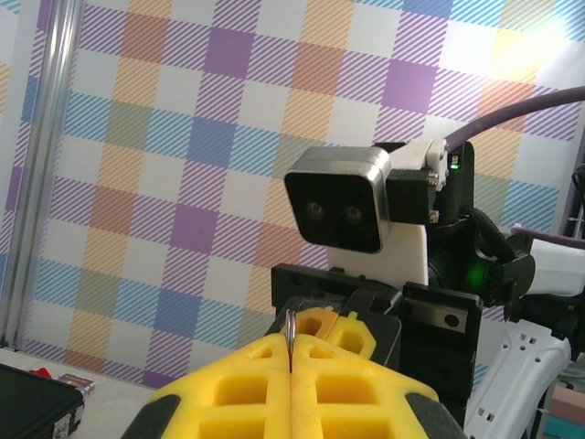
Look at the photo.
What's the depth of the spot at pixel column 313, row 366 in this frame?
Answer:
Around 2.9 inches.
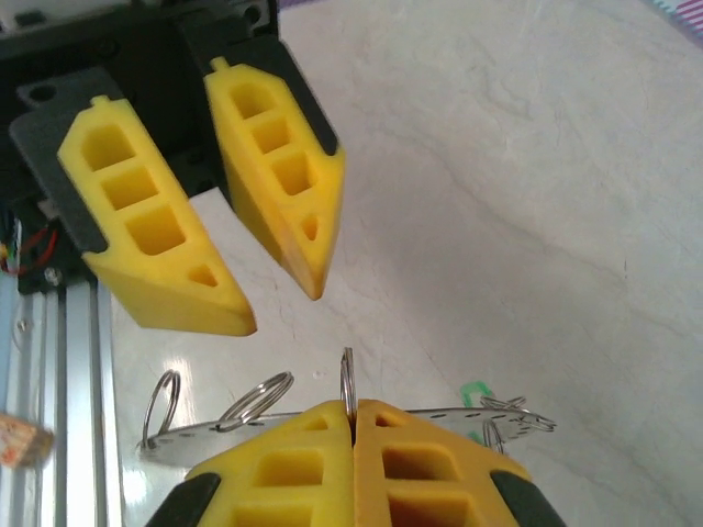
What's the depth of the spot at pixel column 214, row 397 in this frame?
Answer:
Around 13.6 inches.
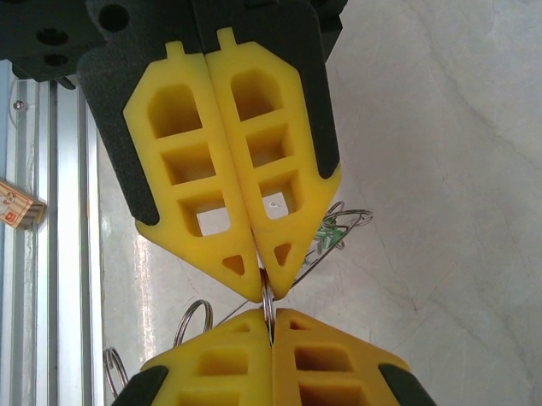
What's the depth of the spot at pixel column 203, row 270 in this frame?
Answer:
Around 3.3 inches.
